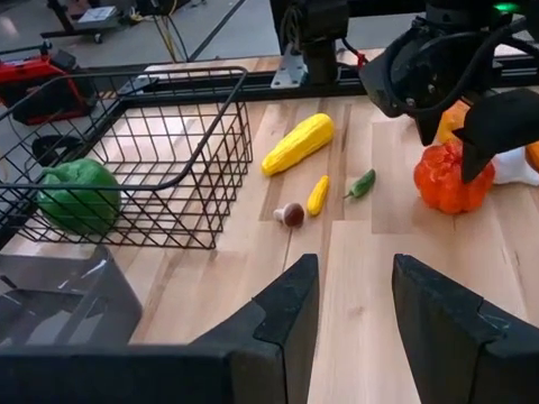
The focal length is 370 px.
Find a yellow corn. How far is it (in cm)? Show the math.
Location: (311, 135)
Endpoints: (261, 167), (331, 121)
Size in the image = √((331 − 261)² + (167 − 121)²) = 84 px
Actual size ≈ 11.6 cm
Depth = focal length × actual size / size in the image = 370 × 11.6 / 84 = 51.1 cm
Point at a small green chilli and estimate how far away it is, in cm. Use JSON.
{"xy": [363, 184], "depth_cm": 43.1}
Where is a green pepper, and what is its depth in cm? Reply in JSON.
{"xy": [81, 211], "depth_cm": 39.9}
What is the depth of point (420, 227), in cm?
39.1
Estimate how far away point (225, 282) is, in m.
0.370
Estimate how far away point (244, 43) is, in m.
3.018
